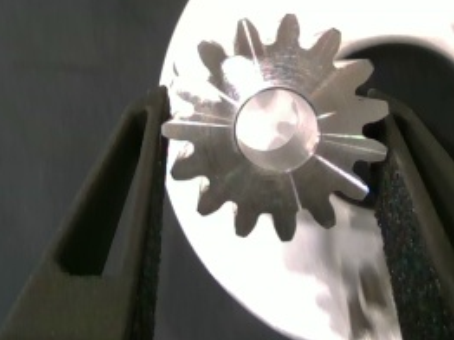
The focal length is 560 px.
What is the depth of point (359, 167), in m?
0.109
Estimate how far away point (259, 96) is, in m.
0.103
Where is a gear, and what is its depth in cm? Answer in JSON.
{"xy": [278, 117], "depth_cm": 10.3}
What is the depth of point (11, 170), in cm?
19.5
